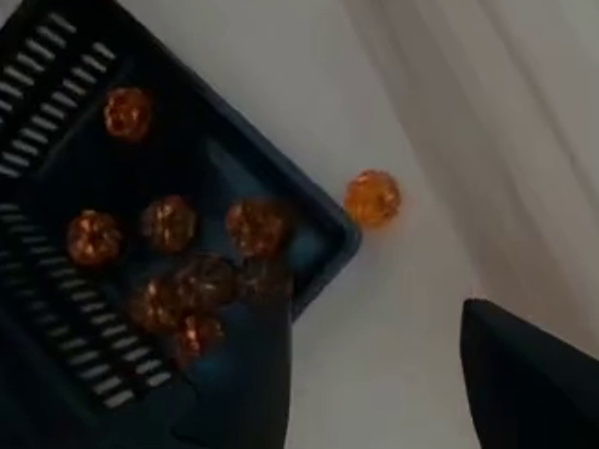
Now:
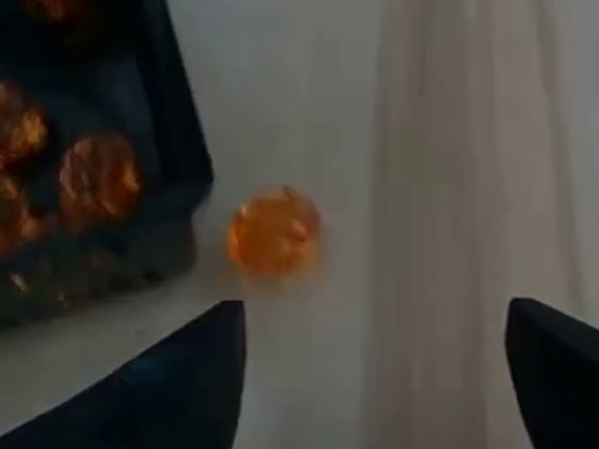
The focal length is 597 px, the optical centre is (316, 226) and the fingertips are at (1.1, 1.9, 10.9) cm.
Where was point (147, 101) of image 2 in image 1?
[243, 168]
